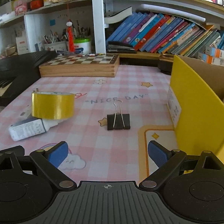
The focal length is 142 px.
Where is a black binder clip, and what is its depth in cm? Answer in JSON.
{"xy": [118, 121], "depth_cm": 25.2}
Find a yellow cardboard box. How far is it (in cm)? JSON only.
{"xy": [200, 110], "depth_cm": 14.3}
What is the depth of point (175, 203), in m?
0.041
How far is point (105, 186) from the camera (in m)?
0.052
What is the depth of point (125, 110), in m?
0.301
